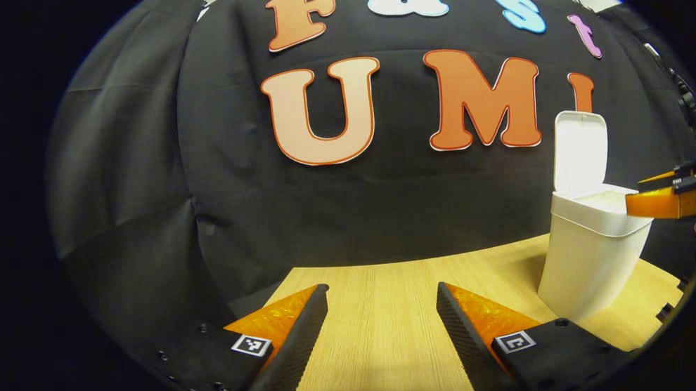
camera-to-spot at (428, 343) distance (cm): 30.6
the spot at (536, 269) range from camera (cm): 41.6
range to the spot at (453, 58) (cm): 43.0
